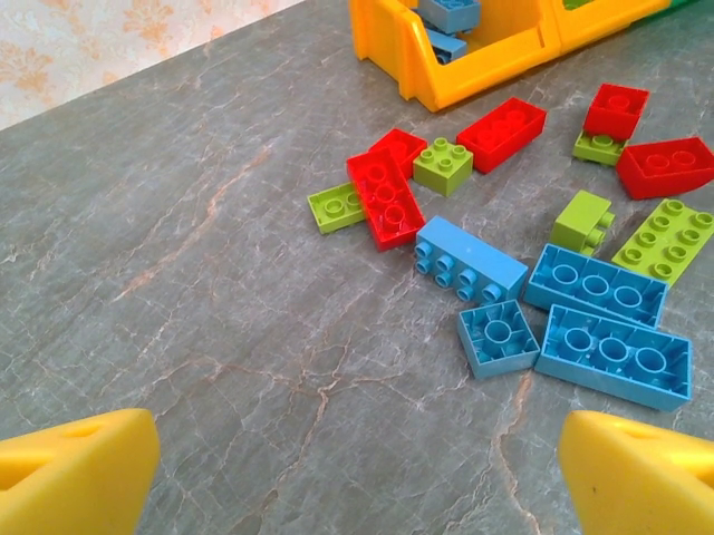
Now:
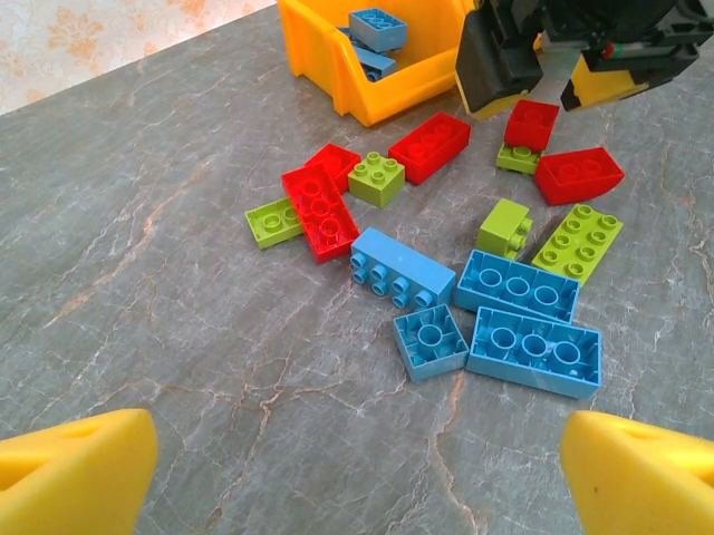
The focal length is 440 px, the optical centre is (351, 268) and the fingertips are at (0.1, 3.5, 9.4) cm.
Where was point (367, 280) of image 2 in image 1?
[430, 271]
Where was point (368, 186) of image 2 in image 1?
[434, 173]
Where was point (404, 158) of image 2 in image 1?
[473, 145]
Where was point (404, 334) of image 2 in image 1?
[469, 329]
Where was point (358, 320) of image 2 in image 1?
[420, 311]
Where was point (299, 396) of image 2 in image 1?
[357, 385]
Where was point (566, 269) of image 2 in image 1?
[651, 269]
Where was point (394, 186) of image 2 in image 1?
[461, 174]
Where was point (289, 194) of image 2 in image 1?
[353, 179]
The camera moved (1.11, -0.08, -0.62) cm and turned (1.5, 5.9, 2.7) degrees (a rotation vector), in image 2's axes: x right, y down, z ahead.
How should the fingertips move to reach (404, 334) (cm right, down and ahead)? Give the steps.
In image 1: (469, 329)
Lens distortion: small
With the camera's turn undone = (469, 329) rotated by (-1.5, -5.9, -2.7) degrees = (425, 335)
Parallax in x = 425 - 404 = 21 px
Pixels from centre = 425 - 351 = 74 px
Depth = (focal length * move right - pixels from centre * move ahead) / parallax = (440 * 1.11 - 74 * (-0.62)) / 21 = (488.4 - (-45.88)) / 21 = 534.28 / 21 = 25.4 cm
Right of the camera = (x - centre x) * depth / focal length = (404 - 351) * 25.4 / 440 = 3.1 cm
Down from the camera = (y - centre y) * depth / focal length = (334 - 268) * 25.4 / 440 = 3.8 cm
Offset = (right, down, depth) - fingertips = (3.1, 3.8, 25.4) - (0.1, 3.5, 9.4) = (3.0, 0.3, 16.0) cm
Would the fingertips close on that exact spot? no
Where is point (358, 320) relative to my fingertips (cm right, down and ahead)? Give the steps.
In image 1: (420, 311)
Lens distortion: small
With the camera's turn undone = (420, 311) rotated by (-1.5, -5.9, -2.7) degrees = (376, 320)
Parallax in x = 376 - 358 = 18 px
Pixels from centre = 376 - 351 = 25 px
Depth = (focal length * move right - pixels from centre * move ahead) / parallax = (440 * 1.11 - 25 * (-0.62)) / 18 = (488.4 - (-15.5)) / 18 = 503.9 / 18 = 28.0 cm
Right of the camera = (x - centre x) * depth / focal length = (358 - 351) * 28.0 / 440 = 0.4 cm
Down from the camera = (y - centre y) * depth / focal length = (320 - 268) * 28.0 / 440 = 3.3 cm
Offset = (right, down, depth) - fingertips = (0.4, 3.3, 28.0) - (0.1, 3.5, 9.4) = (0.3, -0.2, 18.6) cm
Would the fingertips close on that exact spot? no
